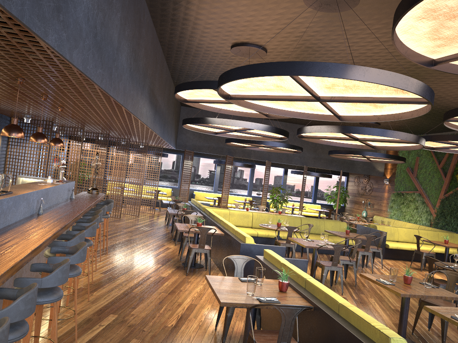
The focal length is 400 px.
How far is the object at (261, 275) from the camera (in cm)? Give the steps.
Opposite edges: (261, 267), (259, 285)
Physical size: about 20.2 cm
Size in the image = sqrt((261 - 259)^2 + (285 - 267)^2) = 18 px
Distance from the camera = focal length * physical size / size in the image = 400 * 20.2 / 18 = 448.9 cm
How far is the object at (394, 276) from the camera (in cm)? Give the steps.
Opposite edges: (394, 267), (391, 282)
Physical size: about 19.4 cm
Size in the image = sqrt((394 - 391)^2 + (282 - 267)^2) = 15 px
Distance from the camera = focal length * physical size / size in the image = 400 * 19.4 / 15 = 517.3 cm
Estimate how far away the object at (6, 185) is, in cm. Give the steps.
Opposite edges: (6, 174), (6, 193)
Physical size: about 21.3 cm
Size in the image = 193 - 174 = 19 px
Distance from the camera = focal length * physical size / size in the image = 400 * 21.3 / 19 = 448.4 cm
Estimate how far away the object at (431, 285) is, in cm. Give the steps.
Opposite edges: (419, 283), (439, 287)
Physical size: about 27.0 cm
Size in the image = sqrt((439 - 419)^2 + (287 - 283)^2) = 20 px
Distance from the camera = focal length * physical size / size in the image = 400 * 27.0 / 20 = 540.0 cm
